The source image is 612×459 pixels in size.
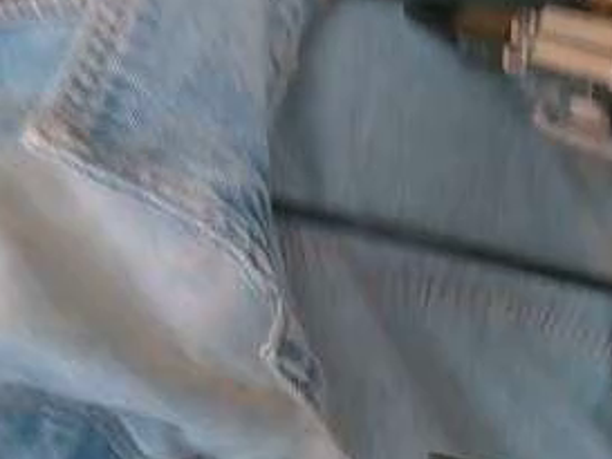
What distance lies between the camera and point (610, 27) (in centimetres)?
31.4

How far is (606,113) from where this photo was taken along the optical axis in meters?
0.313

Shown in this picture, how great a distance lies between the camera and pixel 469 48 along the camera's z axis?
361 mm

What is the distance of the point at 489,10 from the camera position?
0.356m

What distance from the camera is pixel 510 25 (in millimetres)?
347
